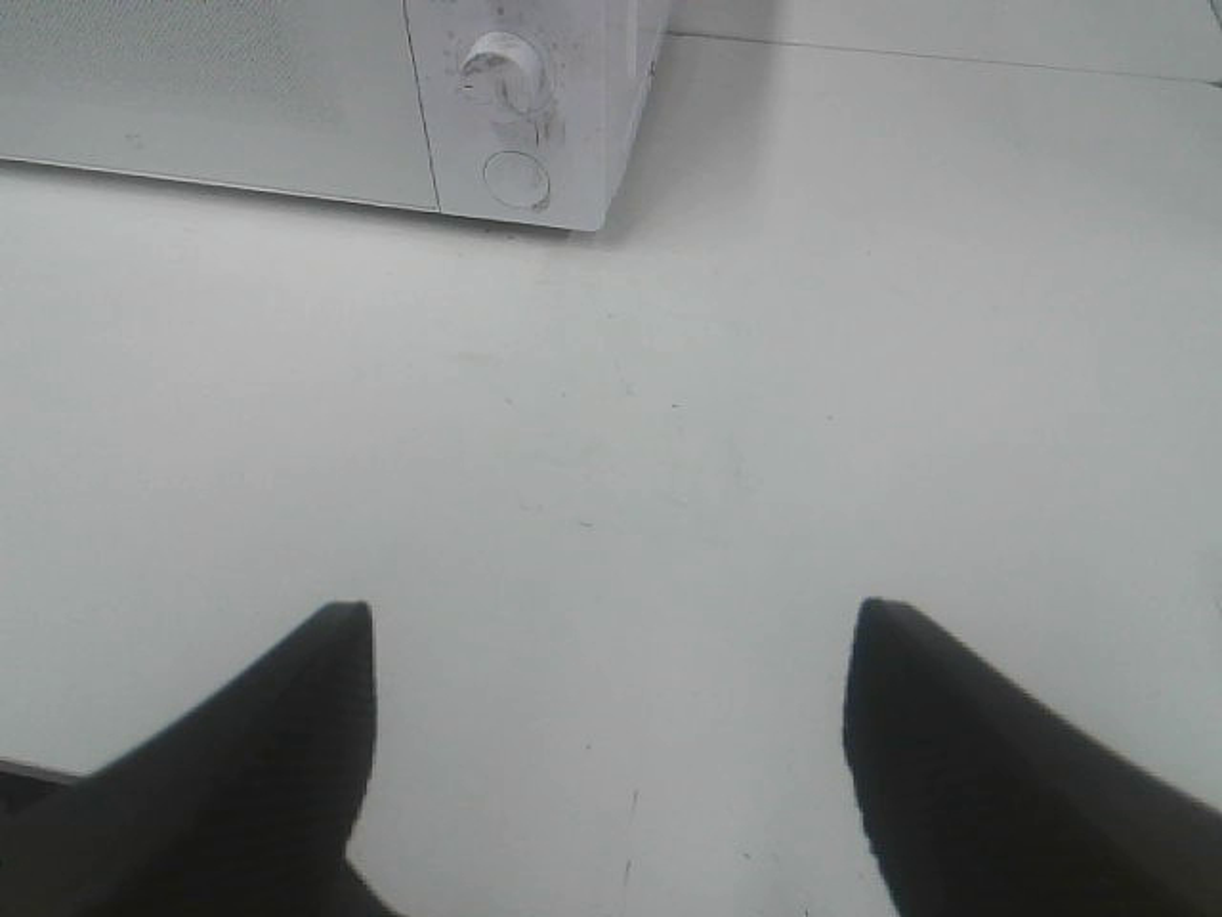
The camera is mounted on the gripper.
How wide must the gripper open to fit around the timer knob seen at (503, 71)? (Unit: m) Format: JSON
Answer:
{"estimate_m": 0.041}
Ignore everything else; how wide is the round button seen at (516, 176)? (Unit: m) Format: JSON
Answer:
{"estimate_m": 0.034}
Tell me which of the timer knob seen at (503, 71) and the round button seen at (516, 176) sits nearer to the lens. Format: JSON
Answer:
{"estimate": "timer knob"}
